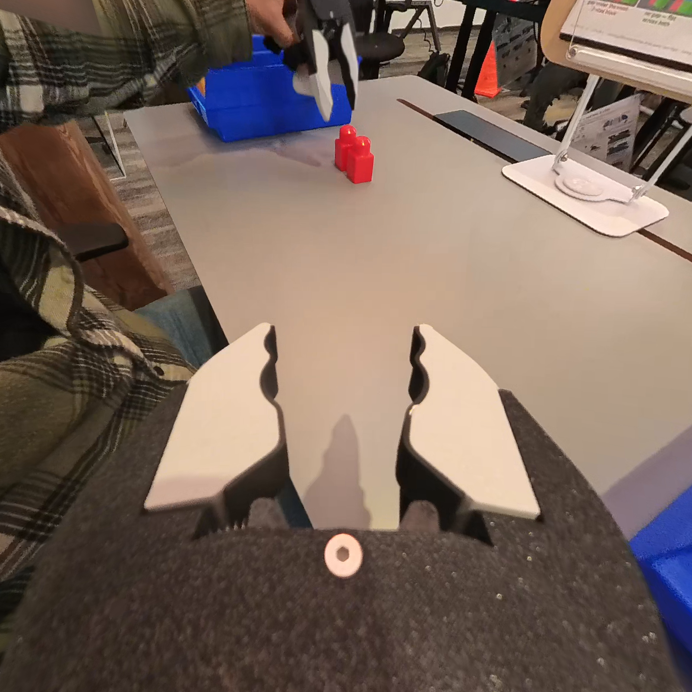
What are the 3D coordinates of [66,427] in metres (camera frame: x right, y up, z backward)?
(-0.189, -0.055, -0.202)

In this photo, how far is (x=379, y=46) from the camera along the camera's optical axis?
2.11 metres

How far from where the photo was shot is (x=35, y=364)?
0.19m

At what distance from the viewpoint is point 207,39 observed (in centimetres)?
38.2

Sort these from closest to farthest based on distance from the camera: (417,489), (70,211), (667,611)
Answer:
1. (417,489)
2. (667,611)
3. (70,211)

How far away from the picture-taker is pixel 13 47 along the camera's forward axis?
295 mm

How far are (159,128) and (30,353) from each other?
1.866 feet

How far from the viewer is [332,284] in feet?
1.15

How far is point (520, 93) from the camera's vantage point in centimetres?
330.2

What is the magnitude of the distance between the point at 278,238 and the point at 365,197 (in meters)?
0.16

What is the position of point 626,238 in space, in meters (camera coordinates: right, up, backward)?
(0.402, 0.153, -0.431)

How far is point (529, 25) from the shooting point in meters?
2.12

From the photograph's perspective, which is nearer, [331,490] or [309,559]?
[309,559]

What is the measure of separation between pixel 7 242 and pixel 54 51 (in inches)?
10.66

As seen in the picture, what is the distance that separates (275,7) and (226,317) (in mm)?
417

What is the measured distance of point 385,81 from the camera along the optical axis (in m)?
0.81

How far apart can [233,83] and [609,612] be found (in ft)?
2.21

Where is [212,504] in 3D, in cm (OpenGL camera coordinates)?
(-2.7, -3.2, -6.0)

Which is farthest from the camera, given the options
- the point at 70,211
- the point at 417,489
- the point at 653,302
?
the point at 70,211

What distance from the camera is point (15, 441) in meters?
0.18

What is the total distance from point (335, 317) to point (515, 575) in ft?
0.93

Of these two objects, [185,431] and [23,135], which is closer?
[185,431]

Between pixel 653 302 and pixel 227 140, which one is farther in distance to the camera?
pixel 227 140
